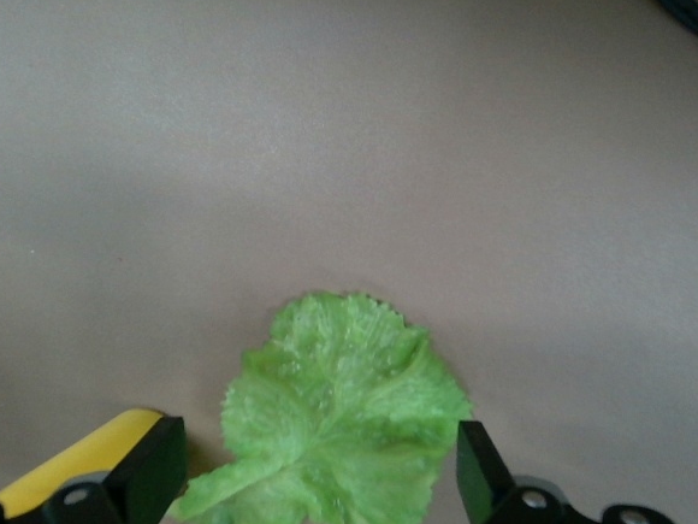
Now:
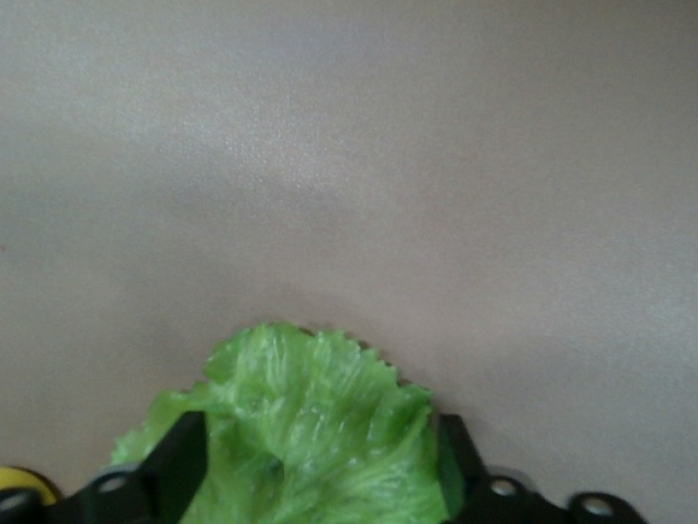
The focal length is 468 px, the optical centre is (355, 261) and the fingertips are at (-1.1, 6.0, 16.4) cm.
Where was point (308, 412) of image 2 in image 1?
[347, 348]
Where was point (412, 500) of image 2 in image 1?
[420, 396]
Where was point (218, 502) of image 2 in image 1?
[294, 415]
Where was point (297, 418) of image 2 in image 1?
[340, 353]
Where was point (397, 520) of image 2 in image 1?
[412, 409]
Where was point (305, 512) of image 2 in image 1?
[351, 413]
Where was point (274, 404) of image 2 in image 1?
[325, 345]
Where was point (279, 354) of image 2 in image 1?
[325, 312]
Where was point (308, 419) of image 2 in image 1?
[348, 353]
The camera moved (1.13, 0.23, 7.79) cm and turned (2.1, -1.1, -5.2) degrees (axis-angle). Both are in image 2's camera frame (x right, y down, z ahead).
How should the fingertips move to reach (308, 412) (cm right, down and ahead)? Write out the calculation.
Match in image 1: (347, 348)
Lens distortion: small
Corrected for the turn = (347, 348) rotated by (-2.1, 1.1, 5.2) degrees = (347, 365)
Disparity in y = 365 - 412 = -47 px
Pixels from centre = 365 - 261 = 104 px
Depth = (focal length * move down - pixels from centre * move ahead) / disparity = (468 * 0.23 - 104 * 7.79) / (-47) = (107.64 - 810.16) / (-47) = -702.52 / (-47) = 14.9 cm
Right of the camera = (x - centre x) * depth / focal length = (308 - 355) * 14.9 / 468 = -1.5 cm
Down from the camera = (y - centre y) * depth / focal length = (412 - 261) * 14.9 / 468 = 4.8 cm
From the fingertips = (right, down, depth) - fingertips = (-1.5, 4.8, 14.9) - (-1.1, 6.0, 16.4) = (-0.4, -1.2, -1.5) cm
Would closing now pinch that exact spot? maybe
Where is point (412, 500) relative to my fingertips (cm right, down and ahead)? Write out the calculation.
Match in image 1: (420, 396)
Lens distortion: small
Corrected for the turn = (420, 396) rotated by (-2.1, 1.1, 5.2) degrees = (416, 421)
Disparity in y = 421 - 500 = -79 px
Pixels from centre = 421 - 261 = 160 px
Depth = (focal length * move down - pixels from centre * move ahead) / disparity = (468 * 0.23 - 160 * 7.79) / (-79) = (107.64 - 1246.4) / (-79) = -1138.76 / (-79) = 14.4 cm
Right of the camera = (x - centre x) * depth / focal length = (412 - 355) * 14.4 / 468 = 1.8 cm
Down from the camera = (y - centre y) * depth / focal length = (500 - 261) * 14.4 / 468 = 7.4 cm
From the fingertips = (right, down, depth) - fingertips = (1.8, 7.4, 14.4) - (-1.1, 6.0, 16.4) = (2.9, 1.4, -2.0) cm
Would closing now pinch that exact spot? maybe
